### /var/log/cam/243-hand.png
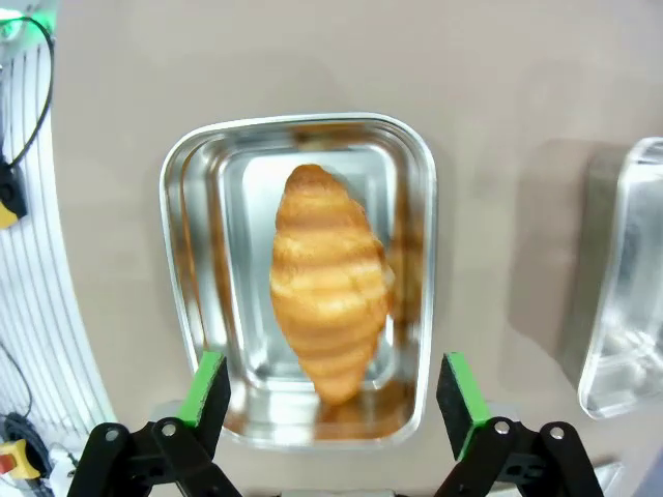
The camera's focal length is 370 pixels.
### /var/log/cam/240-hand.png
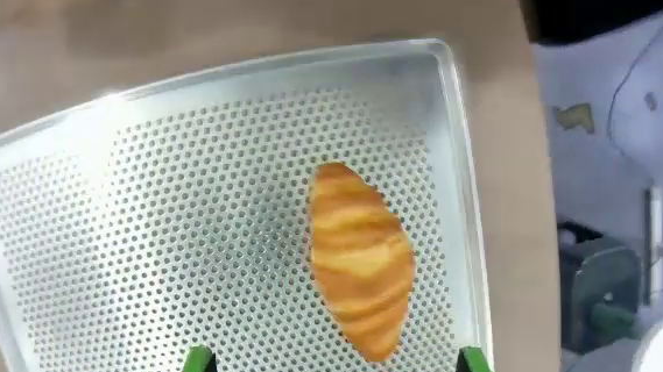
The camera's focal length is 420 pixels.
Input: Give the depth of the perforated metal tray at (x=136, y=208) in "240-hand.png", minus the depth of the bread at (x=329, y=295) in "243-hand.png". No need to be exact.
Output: 10 centimetres
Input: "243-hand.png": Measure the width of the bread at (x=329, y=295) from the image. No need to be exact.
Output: 7 centimetres
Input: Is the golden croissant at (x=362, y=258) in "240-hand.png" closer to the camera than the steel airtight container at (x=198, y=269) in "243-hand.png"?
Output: no
